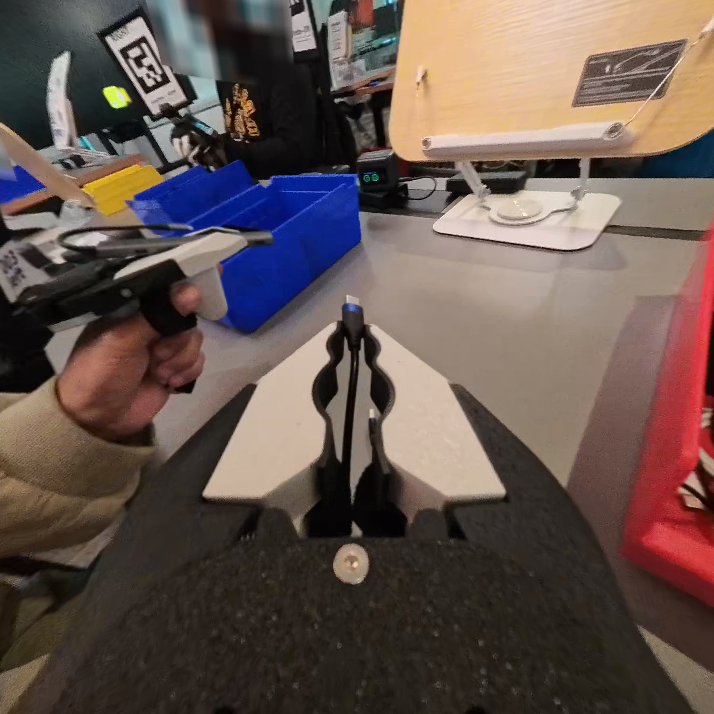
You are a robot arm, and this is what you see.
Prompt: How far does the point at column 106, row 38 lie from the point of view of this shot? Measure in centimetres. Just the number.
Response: 124.5

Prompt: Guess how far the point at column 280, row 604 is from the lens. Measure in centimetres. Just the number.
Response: 4.5

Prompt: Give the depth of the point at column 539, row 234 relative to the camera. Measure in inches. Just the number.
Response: 16.3

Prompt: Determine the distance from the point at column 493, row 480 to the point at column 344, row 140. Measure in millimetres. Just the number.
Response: 1560

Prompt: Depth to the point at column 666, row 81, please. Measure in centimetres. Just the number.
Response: 26.0

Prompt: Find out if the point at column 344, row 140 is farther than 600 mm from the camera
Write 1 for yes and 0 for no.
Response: 1

